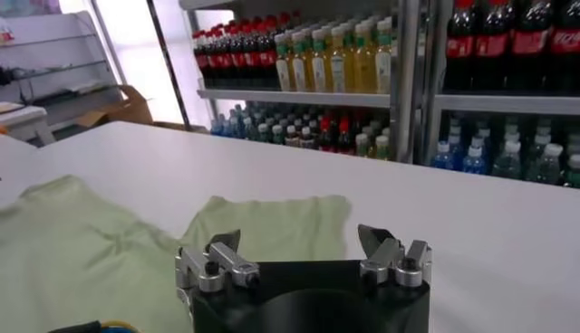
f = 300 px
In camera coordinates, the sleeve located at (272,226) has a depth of 33 centimeters.
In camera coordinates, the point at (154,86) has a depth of 263 centimeters.
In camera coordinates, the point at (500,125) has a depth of 90 centimeters.
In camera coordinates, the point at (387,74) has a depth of 87 centimeters.
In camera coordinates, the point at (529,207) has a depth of 29 centimeters.
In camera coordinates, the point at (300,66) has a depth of 101 centimeters.
